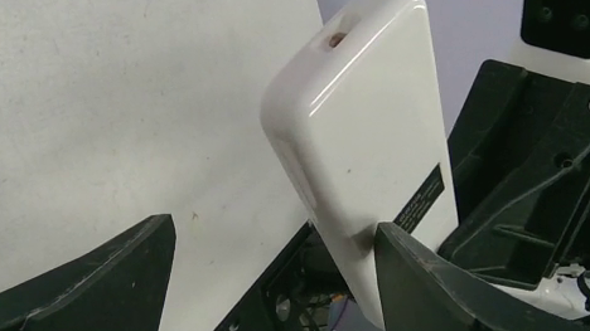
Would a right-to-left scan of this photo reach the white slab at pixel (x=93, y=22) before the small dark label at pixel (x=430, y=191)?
no

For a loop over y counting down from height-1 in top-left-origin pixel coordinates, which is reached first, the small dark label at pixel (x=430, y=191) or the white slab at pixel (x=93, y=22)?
the small dark label

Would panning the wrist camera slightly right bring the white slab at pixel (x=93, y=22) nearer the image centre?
no

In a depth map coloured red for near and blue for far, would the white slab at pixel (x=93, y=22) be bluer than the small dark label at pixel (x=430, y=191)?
yes

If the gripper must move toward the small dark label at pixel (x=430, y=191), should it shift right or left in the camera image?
right

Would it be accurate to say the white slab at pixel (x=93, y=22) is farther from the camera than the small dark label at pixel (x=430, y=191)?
yes

